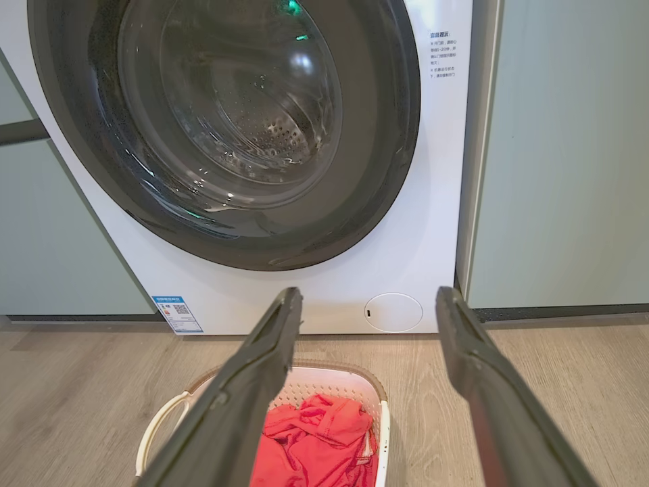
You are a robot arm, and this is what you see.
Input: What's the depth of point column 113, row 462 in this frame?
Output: Around 0.588 m.
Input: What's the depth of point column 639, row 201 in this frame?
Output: Around 0.439 m.
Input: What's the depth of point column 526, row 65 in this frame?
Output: Around 0.370 m.
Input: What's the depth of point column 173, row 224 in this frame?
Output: Around 0.556 m.
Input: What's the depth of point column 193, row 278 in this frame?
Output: Around 0.655 m.
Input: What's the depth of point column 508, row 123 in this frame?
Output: Around 0.409 m.
